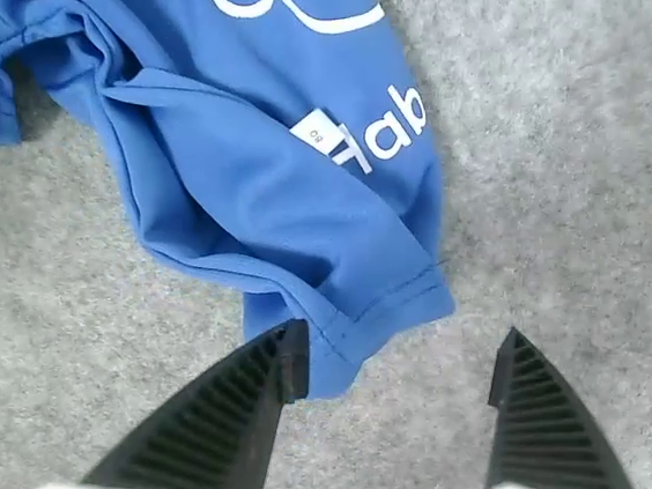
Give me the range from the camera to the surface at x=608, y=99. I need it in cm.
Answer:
19.6 cm
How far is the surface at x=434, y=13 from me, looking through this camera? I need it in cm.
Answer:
18.5 cm
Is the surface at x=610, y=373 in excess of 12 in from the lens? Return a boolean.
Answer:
false
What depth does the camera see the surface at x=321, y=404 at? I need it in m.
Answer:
0.238 m
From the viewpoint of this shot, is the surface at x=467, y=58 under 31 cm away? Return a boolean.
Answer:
true
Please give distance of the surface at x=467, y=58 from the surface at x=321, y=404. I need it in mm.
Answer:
158 mm
